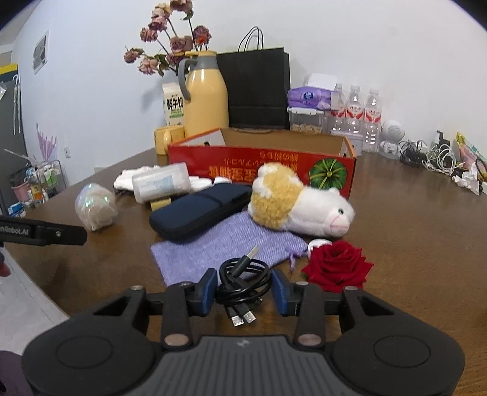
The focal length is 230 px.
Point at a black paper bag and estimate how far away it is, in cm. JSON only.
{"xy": [257, 80], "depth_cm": 61.9}
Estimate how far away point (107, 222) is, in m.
0.274
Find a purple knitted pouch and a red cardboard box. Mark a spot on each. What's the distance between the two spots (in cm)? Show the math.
Purple knitted pouch: pixel (234, 237), depth ≈ 24.5 cm
Red cardboard box: pixel (322, 160), depth ≈ 30.9 cm
Difference across the image ≈ 16.4 cm
Depth difference = 30.9 - 24.5 = 6.4 cm
Distance = sqrt(difference across the image^2 + depth difference^2) = sqrt(16.4^2 + 6.4^2) = 17.6 cm
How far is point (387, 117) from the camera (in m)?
0.612
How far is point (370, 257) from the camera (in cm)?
21.5
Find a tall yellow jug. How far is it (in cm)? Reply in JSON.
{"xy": [203, 90], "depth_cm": 55.5}
